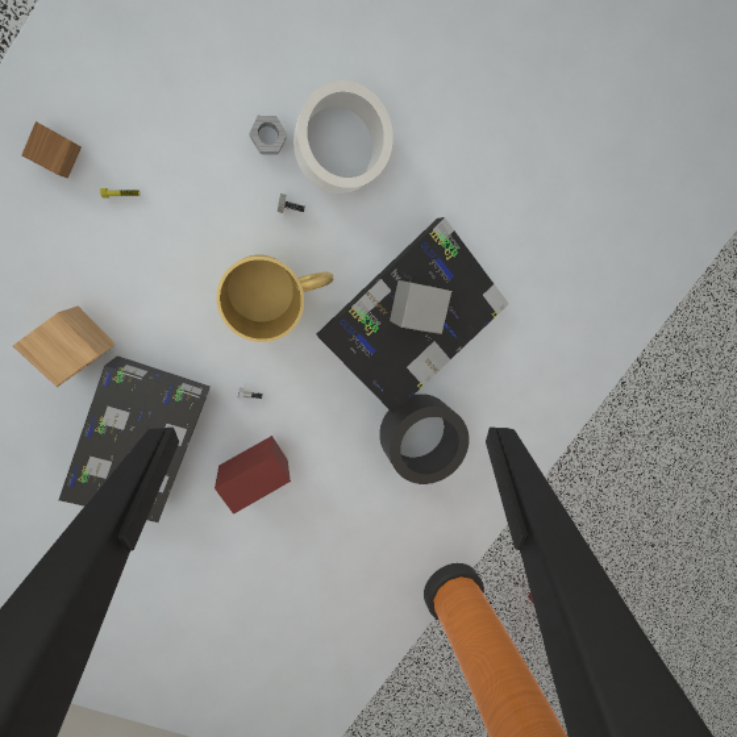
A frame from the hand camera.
Question: In three-dimensional space, how far apart are the bolt at x=287, y=204 and the book at x=409, y=352? Answer in cm. A rough figure will do. Return JSON.
Answer: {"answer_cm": 21}

Question: distance from the block at x=420, y=307 to the nut at x=273, y=124? Answer in cm. A rough figure will do. Return JSON.
Answer: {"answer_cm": 24}

Question: Estimate depth: the nut at x=273, y=124. Answer in cm. A rough figure will do. Return JSON.
Answer: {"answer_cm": 44}

Question: Which lies at a shorter distance from the camera: pixel x=717, y=90 or pixel x=136, y=16? Return JSON.
Answer: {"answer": "pixel x=136, y=16"}

Question: Let me know the depth of the bolt at x=287, y=204. Answer in cm. A rough figure will do. Return JSON.
Answer: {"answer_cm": 47}

